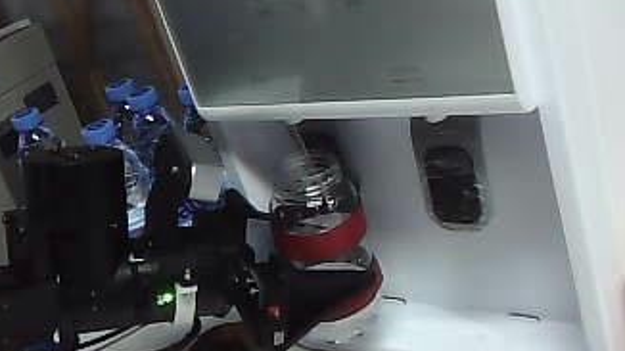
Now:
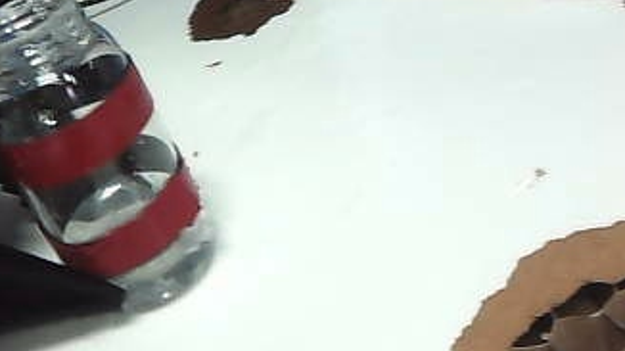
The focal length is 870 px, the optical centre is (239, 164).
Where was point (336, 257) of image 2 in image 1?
out of view
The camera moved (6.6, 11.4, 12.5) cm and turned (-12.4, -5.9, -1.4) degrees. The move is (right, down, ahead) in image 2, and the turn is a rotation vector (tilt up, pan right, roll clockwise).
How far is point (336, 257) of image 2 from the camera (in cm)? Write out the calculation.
Match in image 1: out of view, so can't triangulate
Depth by eye ≈ 35.1 cm
